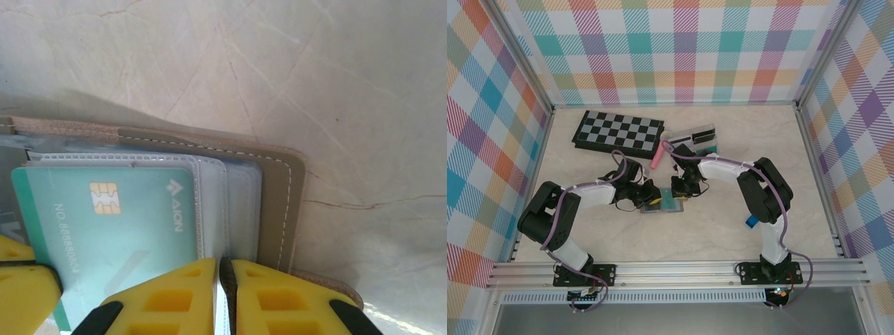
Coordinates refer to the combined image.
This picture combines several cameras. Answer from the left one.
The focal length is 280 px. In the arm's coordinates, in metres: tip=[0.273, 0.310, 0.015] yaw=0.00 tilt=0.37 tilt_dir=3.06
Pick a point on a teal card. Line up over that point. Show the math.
Teal card: at (126, 223)
Spot straight below the gripper: (224, 272)
Offset right in the image ≈ -0.030 m
Offset up in the image ≈ 0.019 m
Image right, in the arm's axes = (cos(yaw), sin(yaw)) = (cos(0.00), sin(0.00)) = (1.000, 0.000)
Image up, in the arm's axes = (-sin(yaw), cos(yaw)) = (0.000, 1.000)
Move = offset right · image right + offset up · image up = -0.030 · (1.000, 0.000) + 0.019 · (0.000, 1.000) = (-0.030, 0.019) m
New position = tip + move = (0.273, 0.310) + (-0.030, 0.019) = (0.243, 0.329) m
Length of the move = √((-0.030)² + 0.019²) = 0.036 m
Lined up before moving (within 0.02 m)? 0.036 ≥ 0.02, so no
